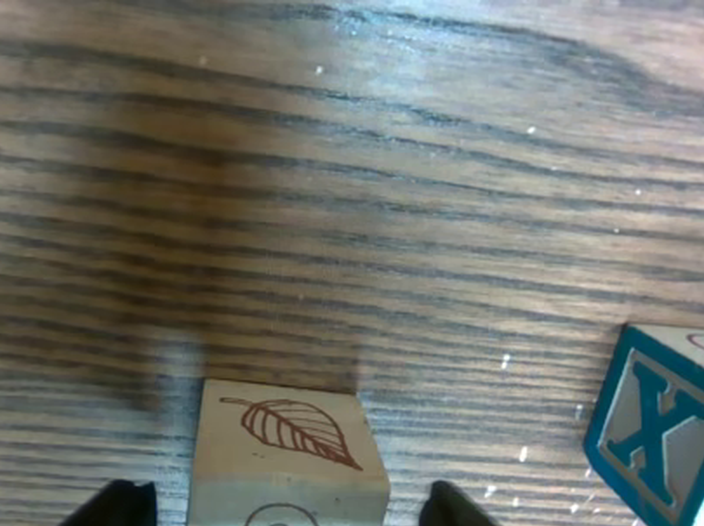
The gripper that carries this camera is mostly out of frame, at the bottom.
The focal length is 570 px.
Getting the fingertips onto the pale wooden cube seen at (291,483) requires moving 4 millimetres to the right, 13 millimetres up and 7 millimetres back.
